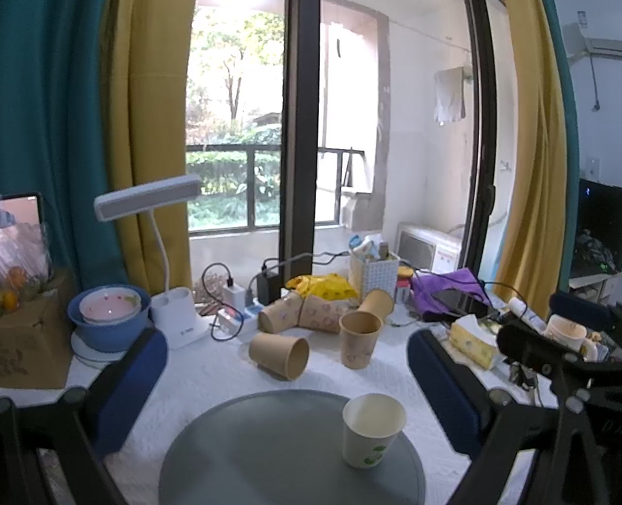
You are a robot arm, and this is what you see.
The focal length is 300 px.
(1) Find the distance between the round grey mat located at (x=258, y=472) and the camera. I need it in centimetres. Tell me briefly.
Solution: Somewhere near 28.3 centimetres.
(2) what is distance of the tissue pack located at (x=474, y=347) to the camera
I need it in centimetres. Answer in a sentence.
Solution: I'd estimate 47.9 centimetres.
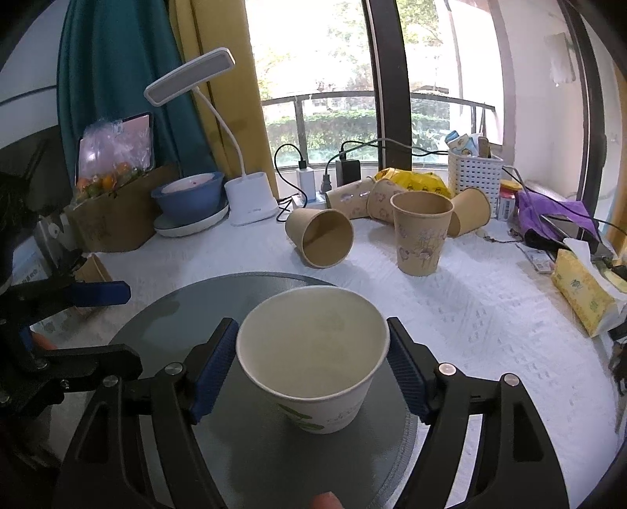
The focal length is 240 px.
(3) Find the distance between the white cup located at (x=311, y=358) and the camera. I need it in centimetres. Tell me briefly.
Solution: Somewhere near 14.4 centimetres.
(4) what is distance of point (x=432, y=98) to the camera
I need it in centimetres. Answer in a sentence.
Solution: I'd estimate 153.6 centimetres.
